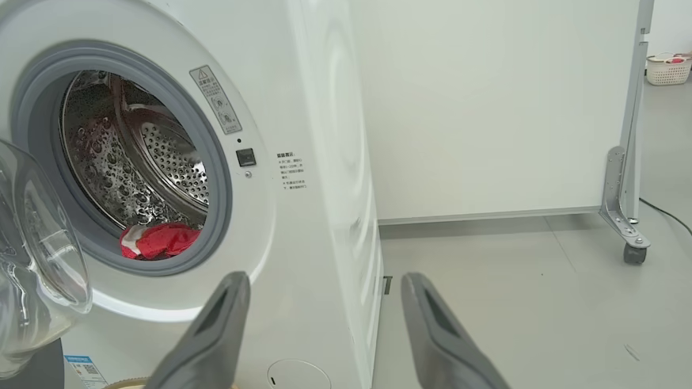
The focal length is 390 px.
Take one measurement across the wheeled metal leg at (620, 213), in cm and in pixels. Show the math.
Real span ≈ 23.8 cm
Endpoints: (607, 162), (634, 263)
Span in the image = √((634 − 607)² + (263 − 162)²) = 105 px
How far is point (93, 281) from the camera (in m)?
0.619
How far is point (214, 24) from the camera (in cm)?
36.7
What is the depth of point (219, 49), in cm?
37.8
